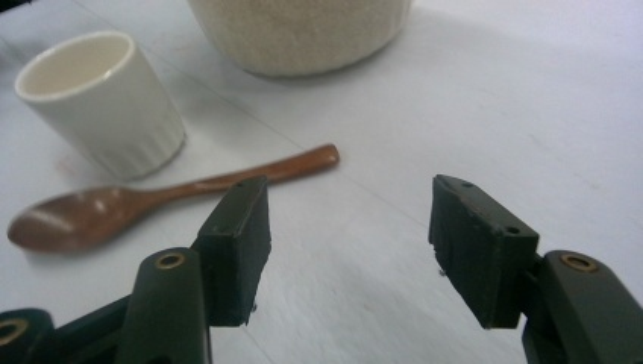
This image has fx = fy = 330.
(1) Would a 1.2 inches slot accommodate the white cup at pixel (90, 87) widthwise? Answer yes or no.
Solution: No.
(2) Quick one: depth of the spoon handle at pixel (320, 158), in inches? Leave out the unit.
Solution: 8
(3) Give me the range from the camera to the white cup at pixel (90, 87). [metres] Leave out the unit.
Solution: 0.16
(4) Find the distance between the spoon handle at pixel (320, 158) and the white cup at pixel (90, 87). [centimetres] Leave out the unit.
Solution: 12
